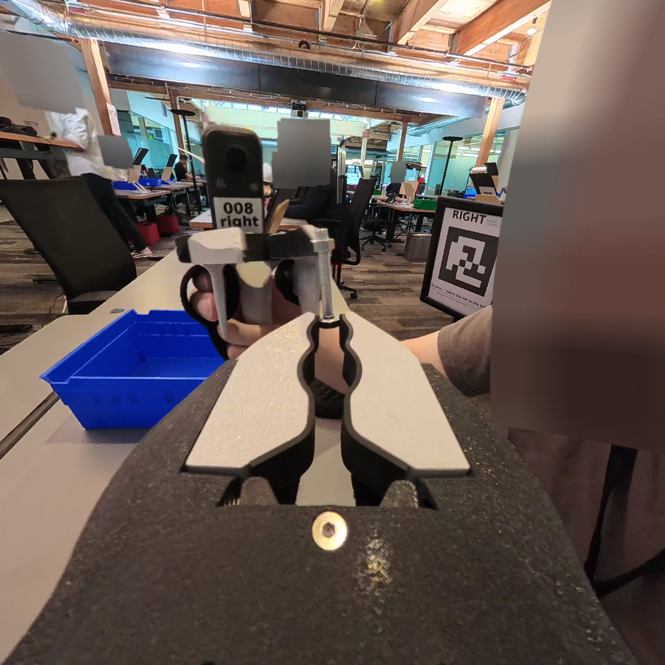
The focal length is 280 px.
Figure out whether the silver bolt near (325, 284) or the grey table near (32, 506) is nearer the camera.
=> The silver bolt is nearer.
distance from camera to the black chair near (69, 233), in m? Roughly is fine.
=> Maybe 1.14m.
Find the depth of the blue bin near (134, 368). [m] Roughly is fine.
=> Roughly 0.53m.
